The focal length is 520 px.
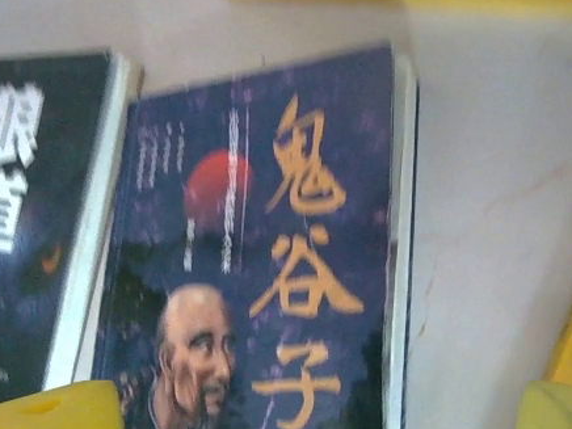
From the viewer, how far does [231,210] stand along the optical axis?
220mm

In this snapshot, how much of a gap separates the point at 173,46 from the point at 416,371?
20.4 cm

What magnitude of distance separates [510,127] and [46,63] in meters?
0.247

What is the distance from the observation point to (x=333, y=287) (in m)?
0.189

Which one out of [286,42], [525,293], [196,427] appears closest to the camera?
[525,293]

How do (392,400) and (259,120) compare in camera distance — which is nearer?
(392,400)

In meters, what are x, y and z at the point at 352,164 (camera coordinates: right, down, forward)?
(0.024, -0.018, 0.187)

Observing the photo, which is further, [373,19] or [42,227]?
[42,227]

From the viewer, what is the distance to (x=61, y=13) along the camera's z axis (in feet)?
1.075

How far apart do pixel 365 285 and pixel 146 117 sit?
0.144 metres

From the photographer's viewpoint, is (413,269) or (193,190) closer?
(413,269)

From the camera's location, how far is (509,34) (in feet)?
0.649

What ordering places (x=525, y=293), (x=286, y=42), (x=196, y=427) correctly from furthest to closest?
1. (x=286, y=42)
2. (x=196, y=427)
3. (x=525, y=293)

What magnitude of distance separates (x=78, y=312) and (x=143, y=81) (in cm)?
12.7

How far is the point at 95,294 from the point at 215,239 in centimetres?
8.8

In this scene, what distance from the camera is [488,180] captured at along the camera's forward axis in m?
0.191

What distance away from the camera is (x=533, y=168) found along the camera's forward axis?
0.606 feet

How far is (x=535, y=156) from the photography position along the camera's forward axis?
18.5 cm

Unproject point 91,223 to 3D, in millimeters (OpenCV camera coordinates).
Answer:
(-99, 5, 267)

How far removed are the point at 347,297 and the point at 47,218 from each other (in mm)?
172

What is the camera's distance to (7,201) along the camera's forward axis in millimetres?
293

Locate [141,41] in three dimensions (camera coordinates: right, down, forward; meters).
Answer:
(-0.080, -0.096, 0.291)

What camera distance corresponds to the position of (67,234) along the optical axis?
0.866 feet
